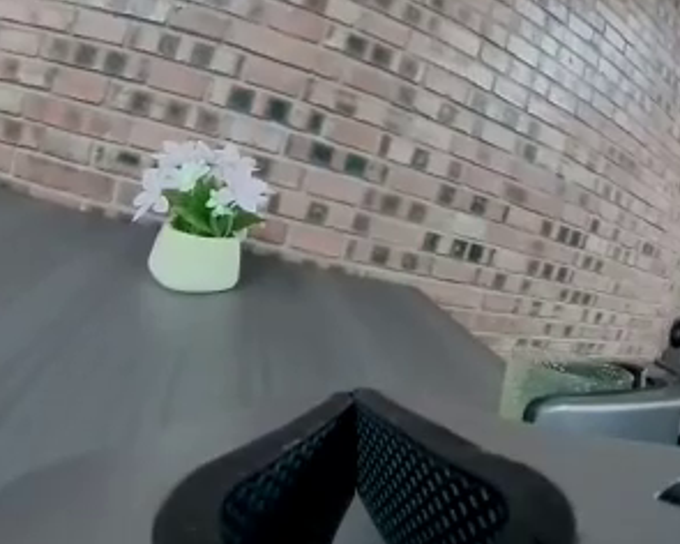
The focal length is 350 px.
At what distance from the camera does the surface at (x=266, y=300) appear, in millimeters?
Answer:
approximately 518 mm
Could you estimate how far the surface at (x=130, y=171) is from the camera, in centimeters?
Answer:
approximately 60.6 cm
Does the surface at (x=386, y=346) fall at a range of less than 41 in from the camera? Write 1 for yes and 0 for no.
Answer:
1
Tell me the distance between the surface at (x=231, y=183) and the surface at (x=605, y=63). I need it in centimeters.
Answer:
approximately 113.5 cm
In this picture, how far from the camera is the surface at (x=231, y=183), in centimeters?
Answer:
approximately 40.6 cm
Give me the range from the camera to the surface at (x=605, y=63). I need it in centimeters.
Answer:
approximately 77.1 cm
